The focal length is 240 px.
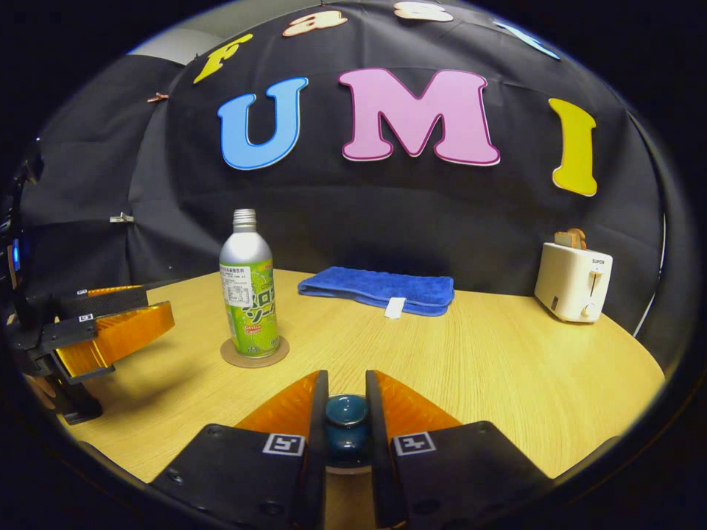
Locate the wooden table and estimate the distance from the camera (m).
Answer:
[498, 368], 0.251 m

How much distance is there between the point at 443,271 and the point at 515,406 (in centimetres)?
49.1

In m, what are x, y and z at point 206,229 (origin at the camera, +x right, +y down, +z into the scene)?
(-0.586, -0.167, 0.805)

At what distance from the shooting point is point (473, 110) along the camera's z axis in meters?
0.404

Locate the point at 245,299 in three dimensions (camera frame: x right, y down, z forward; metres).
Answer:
(-0.127, 0.046, 0.255)

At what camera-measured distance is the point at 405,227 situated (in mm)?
607

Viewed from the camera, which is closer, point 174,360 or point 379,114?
point 174,360

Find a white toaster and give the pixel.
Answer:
[572, 281]

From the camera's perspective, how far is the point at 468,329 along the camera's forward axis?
0.390 metres

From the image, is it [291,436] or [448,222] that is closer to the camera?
[291,436]

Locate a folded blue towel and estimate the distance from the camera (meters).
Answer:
[381, 289], 0.579 meters

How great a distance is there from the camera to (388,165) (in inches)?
21.64

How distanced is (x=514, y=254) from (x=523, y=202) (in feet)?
0.535

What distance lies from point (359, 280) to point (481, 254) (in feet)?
1.143

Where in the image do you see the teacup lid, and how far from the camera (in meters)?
[346, 412], 0.091 meters

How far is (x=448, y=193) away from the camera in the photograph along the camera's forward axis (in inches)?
21.11

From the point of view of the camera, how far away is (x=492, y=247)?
0.552 metres

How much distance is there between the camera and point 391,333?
0.384 meters

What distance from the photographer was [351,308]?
505 millimetres

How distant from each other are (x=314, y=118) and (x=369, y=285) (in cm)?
55.0

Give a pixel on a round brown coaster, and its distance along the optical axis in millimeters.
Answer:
(255,362), 260 millimeters

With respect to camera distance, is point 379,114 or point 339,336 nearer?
point 339,336
